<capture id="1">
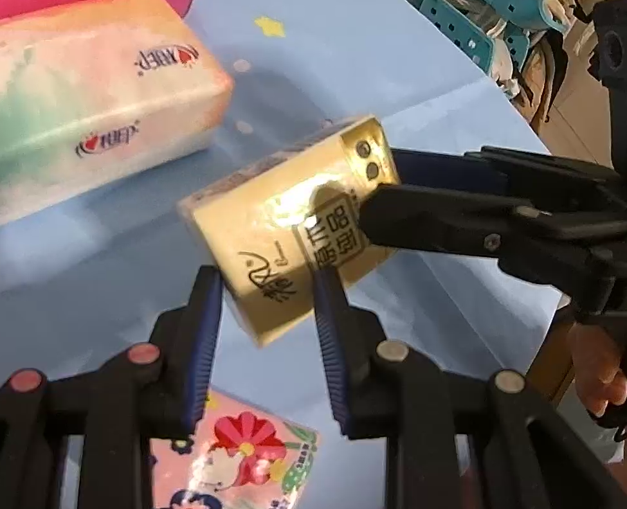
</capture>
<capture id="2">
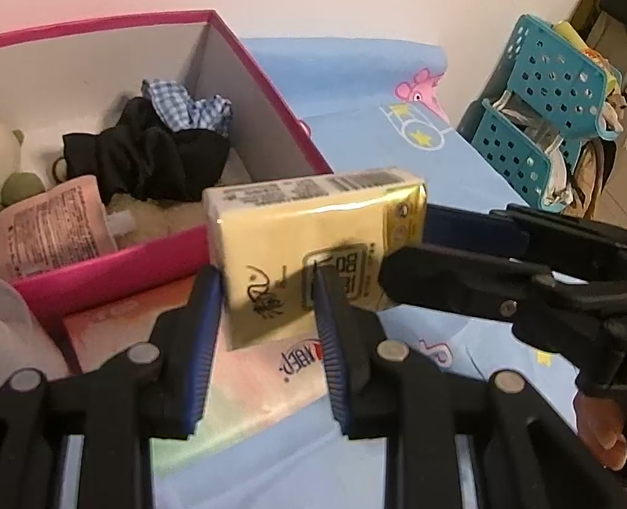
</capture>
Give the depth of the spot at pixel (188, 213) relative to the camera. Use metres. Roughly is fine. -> 0.23 metres.
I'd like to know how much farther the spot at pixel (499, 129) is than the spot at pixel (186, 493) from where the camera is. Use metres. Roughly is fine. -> 0.59 metres.
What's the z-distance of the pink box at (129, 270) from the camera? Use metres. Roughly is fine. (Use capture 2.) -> 0.16 metres.
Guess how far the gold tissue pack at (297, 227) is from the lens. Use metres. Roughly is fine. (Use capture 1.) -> 0.12 metres.
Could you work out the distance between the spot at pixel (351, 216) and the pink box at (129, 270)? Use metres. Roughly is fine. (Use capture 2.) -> 0.10 metres.
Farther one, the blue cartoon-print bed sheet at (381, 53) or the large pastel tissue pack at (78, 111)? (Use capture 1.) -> The blue cartoon-print bed sheet.
